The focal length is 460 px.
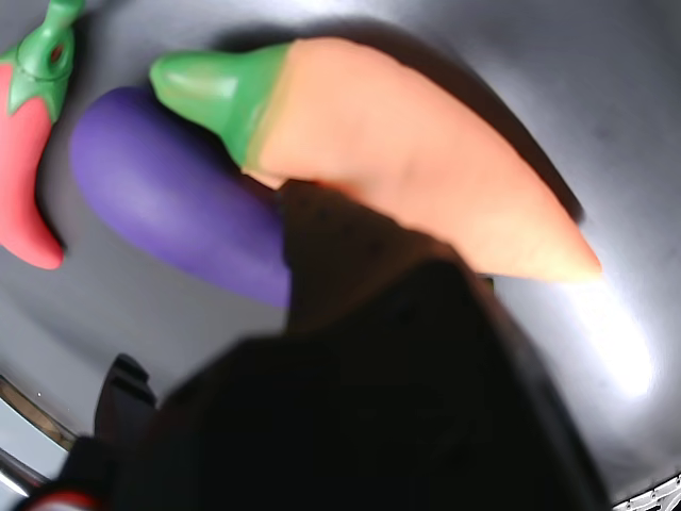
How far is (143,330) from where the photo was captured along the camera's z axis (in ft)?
0.692

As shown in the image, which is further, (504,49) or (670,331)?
(670,331)

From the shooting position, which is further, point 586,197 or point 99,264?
point 99,264

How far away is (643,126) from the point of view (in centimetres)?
10.6

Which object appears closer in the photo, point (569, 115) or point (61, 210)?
point (569, 115)

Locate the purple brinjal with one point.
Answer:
[170,192]

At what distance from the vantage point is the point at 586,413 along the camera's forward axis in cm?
19.5

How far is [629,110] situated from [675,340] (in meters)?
0.119

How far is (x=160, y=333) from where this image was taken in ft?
0.687

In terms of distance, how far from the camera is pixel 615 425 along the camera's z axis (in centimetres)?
20.0

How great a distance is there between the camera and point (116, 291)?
19.8 centimetres

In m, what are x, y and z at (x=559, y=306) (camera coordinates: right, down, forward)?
(0.087, 0.018, 0.155)

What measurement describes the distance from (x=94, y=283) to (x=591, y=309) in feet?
0.720

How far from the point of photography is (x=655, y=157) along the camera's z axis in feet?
0.364

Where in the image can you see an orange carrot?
[426,161]

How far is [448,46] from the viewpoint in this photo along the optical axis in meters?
0.108

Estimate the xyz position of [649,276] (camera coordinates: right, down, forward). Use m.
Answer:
(0.122, 0.007, 0.139)

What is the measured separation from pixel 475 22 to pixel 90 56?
0.123 meters

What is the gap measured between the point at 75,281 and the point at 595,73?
9.22 inches
